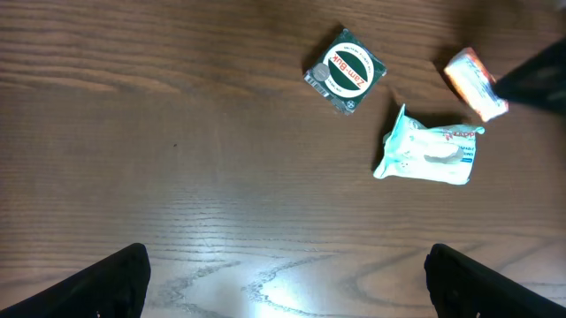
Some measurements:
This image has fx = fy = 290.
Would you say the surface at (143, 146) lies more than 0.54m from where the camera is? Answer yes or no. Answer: No
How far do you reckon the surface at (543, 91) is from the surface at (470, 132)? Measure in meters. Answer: 0.075m
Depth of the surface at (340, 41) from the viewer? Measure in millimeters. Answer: 293mm
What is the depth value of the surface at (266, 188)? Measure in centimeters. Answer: 31.6cm
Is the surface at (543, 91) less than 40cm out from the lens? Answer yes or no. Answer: Yes
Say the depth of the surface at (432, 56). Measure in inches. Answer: 13.2in
